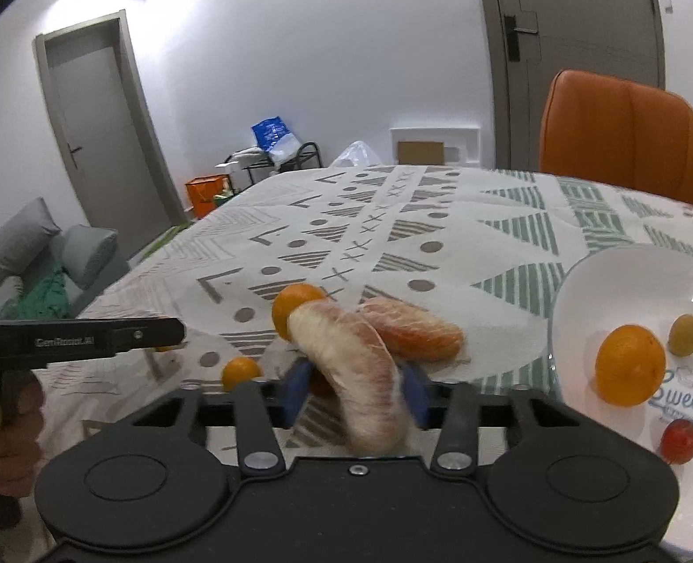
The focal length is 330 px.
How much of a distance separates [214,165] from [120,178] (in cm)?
80.9

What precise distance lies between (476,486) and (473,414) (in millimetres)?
28

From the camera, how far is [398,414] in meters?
0.12

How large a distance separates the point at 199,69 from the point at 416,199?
232.2 centimetres

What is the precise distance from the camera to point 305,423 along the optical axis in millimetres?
164

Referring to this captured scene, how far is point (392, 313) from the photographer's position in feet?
0.63

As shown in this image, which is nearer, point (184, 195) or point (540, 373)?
point (540, 373)

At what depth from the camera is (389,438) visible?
0.11 metres

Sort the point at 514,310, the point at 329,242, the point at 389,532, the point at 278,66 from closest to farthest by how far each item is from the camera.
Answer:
1. the point at 389,532
2. the point at 514,310
3. the point at 329,242
4. the point at 278,66

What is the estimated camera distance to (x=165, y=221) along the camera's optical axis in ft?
8.35

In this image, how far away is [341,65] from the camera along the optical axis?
1480mm

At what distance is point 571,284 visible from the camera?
0.15 metres

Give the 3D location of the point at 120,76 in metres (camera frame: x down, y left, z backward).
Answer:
(-1.641, 1.823, -1.762)

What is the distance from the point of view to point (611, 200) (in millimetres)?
285

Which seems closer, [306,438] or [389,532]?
[389,532]

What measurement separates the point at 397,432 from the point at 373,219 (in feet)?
0.78

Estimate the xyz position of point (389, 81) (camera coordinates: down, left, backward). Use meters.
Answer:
(-1.019, -0.211, -1.442)

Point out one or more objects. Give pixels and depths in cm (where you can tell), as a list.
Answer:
- peeled pomelo segment [349,371]: 12.7 cm
- red fruit [680,440]
- small yellow-green fruit [684,334]
- white bowl [583,296]: 15.1 cm
- small orange [240,371]: 17.5 cm
